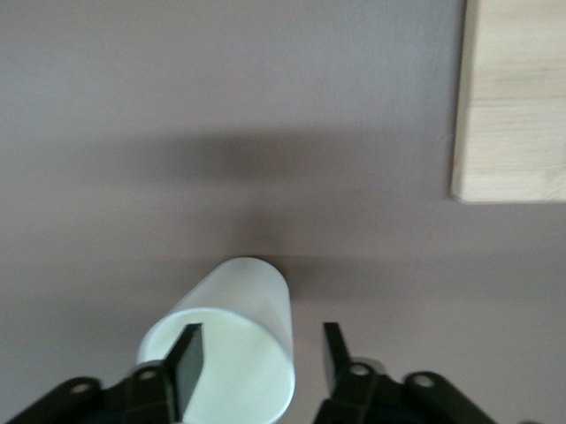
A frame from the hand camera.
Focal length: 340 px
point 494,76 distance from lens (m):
0.192
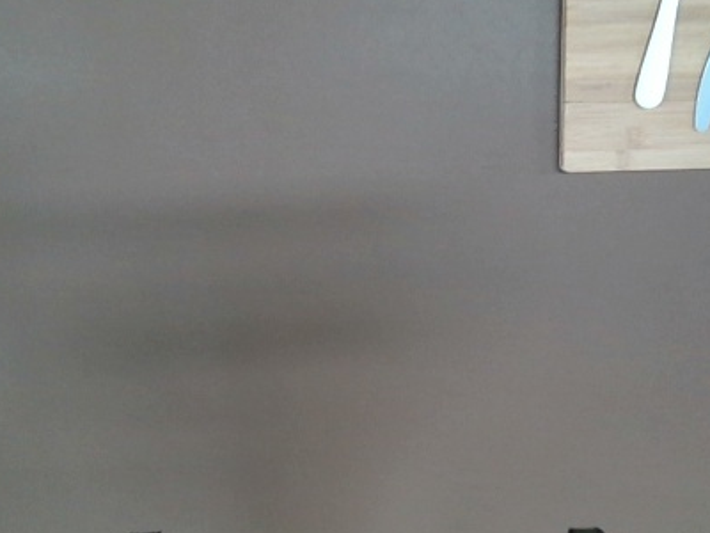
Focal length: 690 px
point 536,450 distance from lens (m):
0.623
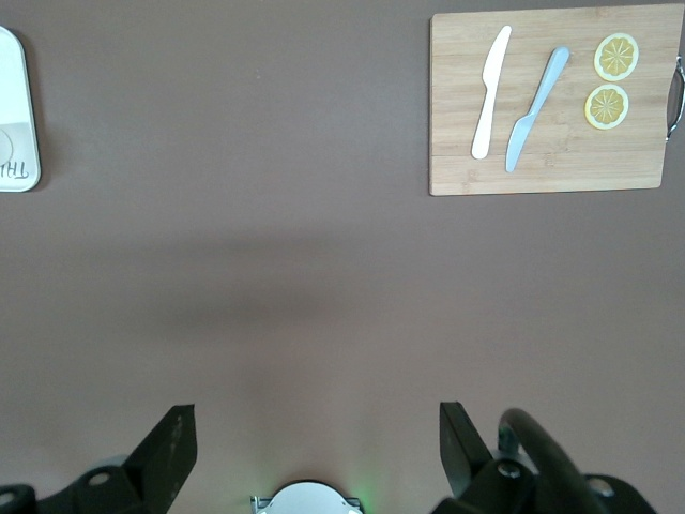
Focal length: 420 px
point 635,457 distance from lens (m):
0.697
